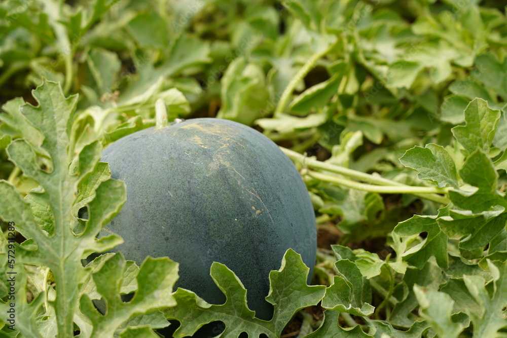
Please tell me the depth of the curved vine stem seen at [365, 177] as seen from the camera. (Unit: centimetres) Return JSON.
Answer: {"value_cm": 81.4}
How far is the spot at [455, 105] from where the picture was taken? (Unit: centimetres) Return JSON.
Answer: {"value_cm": 87.1}
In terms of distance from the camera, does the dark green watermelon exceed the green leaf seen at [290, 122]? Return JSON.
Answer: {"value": false}
